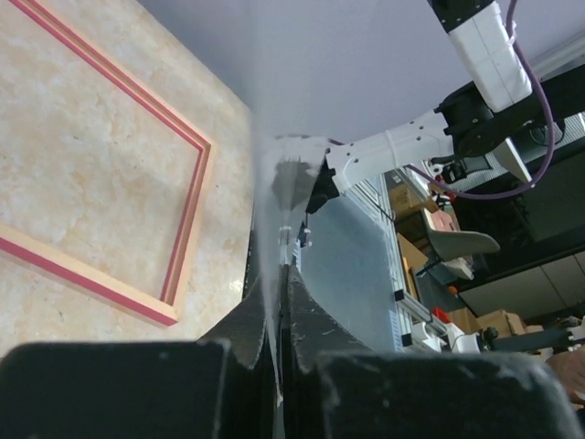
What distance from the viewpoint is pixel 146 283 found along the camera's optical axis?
471mm

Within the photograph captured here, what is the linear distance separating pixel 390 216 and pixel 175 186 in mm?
894

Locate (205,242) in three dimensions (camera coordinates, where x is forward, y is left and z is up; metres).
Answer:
(0.580, 0.129, -0.034)

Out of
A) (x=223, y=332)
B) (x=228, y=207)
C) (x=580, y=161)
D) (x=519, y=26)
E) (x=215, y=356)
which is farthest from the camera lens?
(x=580, y=161)

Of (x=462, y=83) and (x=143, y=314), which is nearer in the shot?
(x=143, y=314)

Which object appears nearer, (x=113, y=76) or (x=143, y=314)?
(x=143, y=314)

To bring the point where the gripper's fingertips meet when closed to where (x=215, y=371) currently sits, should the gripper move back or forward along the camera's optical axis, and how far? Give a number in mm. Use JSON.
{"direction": "back", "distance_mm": 117}

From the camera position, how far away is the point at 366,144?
642mm

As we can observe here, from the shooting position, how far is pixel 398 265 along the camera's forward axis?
1.173 meters

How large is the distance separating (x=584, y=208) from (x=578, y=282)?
2.786 ft

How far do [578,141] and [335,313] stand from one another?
5.055 m

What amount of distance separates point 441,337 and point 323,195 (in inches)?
26.17

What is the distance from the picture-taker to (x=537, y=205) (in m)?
4.614

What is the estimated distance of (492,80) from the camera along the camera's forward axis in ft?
1.672

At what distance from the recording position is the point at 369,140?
643 millimetres

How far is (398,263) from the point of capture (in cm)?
117.8

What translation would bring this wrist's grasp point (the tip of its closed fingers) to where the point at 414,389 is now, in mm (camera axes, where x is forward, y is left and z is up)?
(-118, -15, 6)

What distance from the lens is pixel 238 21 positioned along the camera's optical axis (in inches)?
31.43

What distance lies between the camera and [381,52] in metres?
0.844

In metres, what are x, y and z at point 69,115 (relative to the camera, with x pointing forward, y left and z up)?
(0.485, 0.281, 0.131)

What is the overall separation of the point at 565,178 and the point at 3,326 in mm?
5409

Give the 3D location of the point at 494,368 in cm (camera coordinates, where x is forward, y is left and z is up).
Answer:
(3.3, -1.7, -1.2)

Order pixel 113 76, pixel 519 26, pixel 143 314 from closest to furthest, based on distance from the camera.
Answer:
pixel 143 314 < pixel 113 76 < pixel 519 26

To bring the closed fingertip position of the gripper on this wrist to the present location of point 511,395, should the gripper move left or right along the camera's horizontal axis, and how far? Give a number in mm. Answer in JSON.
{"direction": "right", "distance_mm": 22}

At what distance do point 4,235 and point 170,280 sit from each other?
19.4 centimetres

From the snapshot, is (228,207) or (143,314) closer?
(143,314)

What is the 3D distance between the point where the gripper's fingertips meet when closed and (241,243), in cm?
50.6
